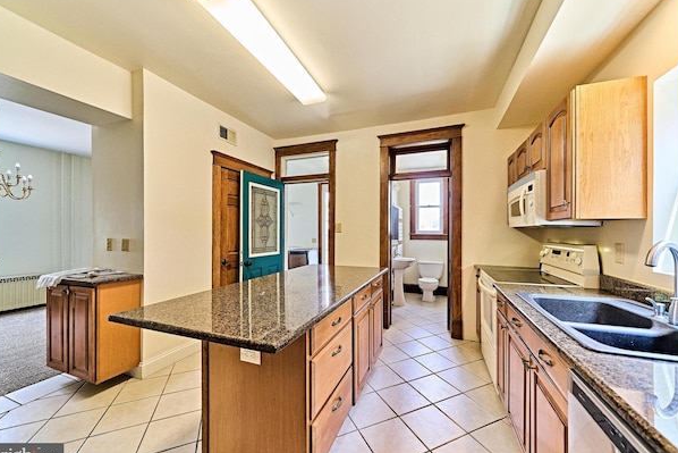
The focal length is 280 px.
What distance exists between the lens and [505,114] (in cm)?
259

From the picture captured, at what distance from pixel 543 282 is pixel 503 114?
1618 millimetres

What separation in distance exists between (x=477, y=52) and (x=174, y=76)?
2.61 metres

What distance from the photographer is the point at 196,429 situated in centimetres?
177

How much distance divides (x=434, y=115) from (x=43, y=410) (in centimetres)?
430

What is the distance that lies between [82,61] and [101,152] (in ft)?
2.65

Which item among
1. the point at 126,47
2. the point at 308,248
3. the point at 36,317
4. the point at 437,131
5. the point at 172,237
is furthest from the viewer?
the point at 308,248

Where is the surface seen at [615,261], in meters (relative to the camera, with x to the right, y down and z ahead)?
(1.72, 0.22, 1.65)

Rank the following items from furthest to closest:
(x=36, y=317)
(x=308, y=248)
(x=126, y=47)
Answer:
1. (x=308, y=248)
2. (x=36, y=317)
3. (x=126, y=47)

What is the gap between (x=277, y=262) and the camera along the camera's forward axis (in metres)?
4.02

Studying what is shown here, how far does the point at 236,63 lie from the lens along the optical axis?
2.30m

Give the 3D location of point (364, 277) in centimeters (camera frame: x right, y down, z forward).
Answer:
(21, 41, 222)

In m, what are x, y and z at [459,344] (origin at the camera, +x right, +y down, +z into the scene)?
(1.33, 1.29, 2.97)

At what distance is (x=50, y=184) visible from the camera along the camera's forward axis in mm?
4768

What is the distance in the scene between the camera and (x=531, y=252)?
2919mm

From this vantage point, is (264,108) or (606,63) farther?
(264,108)

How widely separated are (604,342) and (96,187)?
12.8 feet

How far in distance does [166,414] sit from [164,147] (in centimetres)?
220

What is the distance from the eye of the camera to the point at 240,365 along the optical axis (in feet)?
4.29

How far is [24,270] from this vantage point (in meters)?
4.50

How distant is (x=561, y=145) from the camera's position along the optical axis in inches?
65.5

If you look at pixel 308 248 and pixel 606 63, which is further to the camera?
pixel 308 248

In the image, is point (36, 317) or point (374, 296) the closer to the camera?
point (374, 296)
